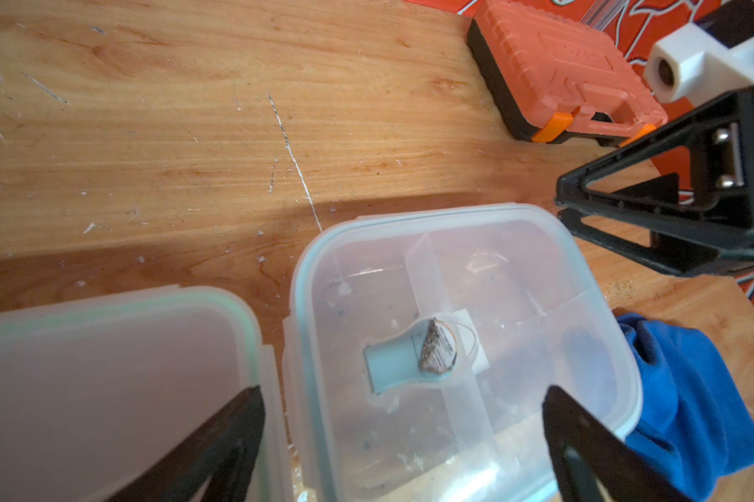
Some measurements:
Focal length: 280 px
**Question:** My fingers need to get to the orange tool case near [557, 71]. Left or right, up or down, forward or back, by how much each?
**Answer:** That's 19.4 cm right, 10.5 cm up and 32.9 cm forward.

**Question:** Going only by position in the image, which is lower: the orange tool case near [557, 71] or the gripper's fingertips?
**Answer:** The gripper's fingertips are lower in the image.

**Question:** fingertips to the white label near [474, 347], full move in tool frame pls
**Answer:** The TCP reaches the white label near [474, 347] after a tool-frame translation of 5.9 cm right, 7.8 cm down and 9.7 cm forward.

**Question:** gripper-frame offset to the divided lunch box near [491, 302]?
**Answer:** Measured from the fingertips in the gripper frame, the divided lunch box near [491, 302] lies 8.1 cm right, 6.4 cm down and 12.9 cm forward.

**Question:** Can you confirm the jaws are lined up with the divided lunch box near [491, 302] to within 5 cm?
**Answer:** no

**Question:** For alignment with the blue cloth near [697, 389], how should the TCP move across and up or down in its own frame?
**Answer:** Aligning the claw with the blue cloth near [697, 389] in the end effector's frame takes 24.5 cm right and 11.7 cm down.

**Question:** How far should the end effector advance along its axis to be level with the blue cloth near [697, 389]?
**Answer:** It's 9.2 cm.

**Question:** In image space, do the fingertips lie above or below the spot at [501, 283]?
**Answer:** In the 2D image, the fingertips are below the spot at [501, 283].

